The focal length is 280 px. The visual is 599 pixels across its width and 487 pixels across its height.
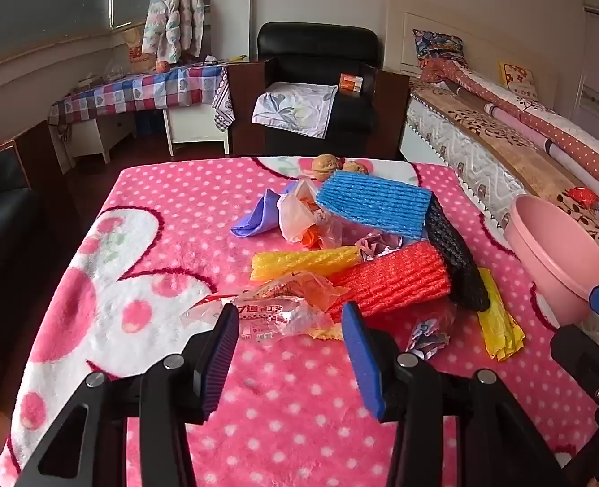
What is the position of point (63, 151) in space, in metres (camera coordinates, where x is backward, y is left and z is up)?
(-1.339, 1.665, 0.645)

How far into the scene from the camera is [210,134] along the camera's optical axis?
1.433m

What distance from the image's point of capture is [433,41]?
1321 millimetres

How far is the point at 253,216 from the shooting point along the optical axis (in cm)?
25.7

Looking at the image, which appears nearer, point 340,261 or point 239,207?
point 340,261

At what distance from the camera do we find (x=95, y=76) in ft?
4.301

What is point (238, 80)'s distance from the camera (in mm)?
1174

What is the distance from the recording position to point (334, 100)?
1.252m

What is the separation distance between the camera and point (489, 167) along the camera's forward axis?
68.2 centimetres

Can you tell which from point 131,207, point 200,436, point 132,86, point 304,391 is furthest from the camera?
point 132,86

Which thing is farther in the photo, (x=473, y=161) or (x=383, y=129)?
(x=383, y=129)

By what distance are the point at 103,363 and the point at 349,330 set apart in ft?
0.608

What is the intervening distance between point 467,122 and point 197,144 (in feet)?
4.927

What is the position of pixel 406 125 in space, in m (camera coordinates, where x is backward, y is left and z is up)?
(-1.315, -0.580, 0.635)

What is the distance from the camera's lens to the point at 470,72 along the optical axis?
1.061m

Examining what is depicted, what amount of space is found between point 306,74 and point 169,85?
82.1 cm

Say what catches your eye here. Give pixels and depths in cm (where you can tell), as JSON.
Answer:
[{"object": "clear printed wrapper", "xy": [267, 317]}, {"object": "pink dotted blanket", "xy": [294, 420], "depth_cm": 14.8}]

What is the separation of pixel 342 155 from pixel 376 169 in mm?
1118
